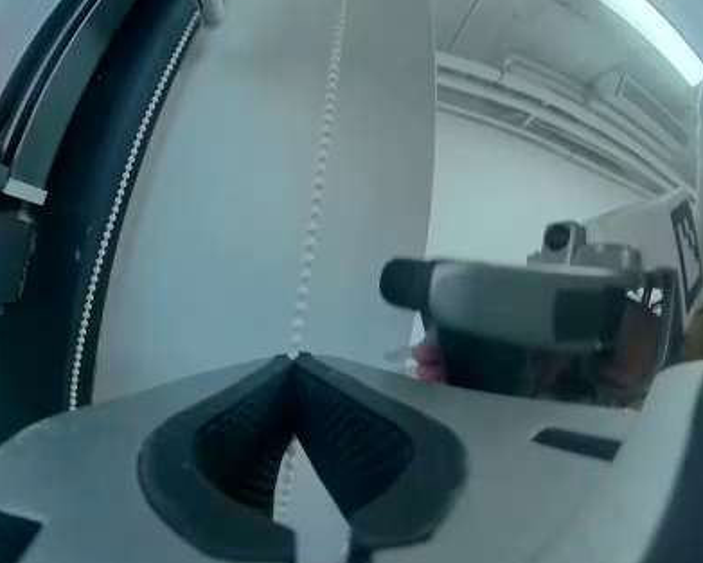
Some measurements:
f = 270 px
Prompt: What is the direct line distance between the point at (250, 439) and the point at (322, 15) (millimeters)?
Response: 312 millimeters

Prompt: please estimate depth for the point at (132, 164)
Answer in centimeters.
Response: 14.4 centimeters

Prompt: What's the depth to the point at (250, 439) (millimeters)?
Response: 80 millimeters

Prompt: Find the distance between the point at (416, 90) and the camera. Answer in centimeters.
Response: 19.2 centimeters

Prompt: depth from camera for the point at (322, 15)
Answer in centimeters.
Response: 17.8 centimeters

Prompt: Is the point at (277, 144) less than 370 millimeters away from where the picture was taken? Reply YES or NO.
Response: YES

